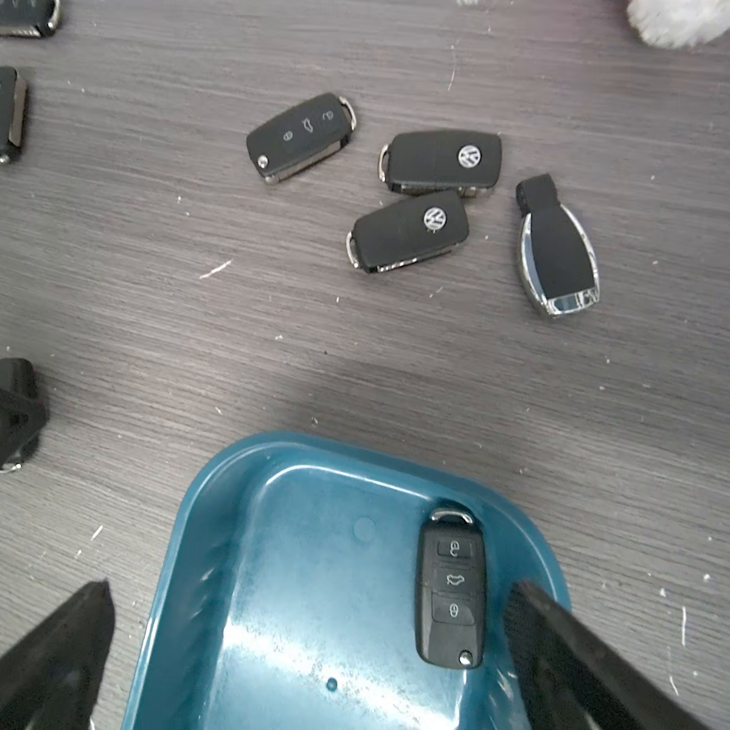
left or right from the gripper to the black car key located at column 304, row 135: left
the black car key located at column 304, row 135 forward separation from the fingertips along the gripper's axis (cm): 22.2
required vertical end effector shift to the black car key located at column 304, row 135, wrist frame (cm; positive means up): 9.5
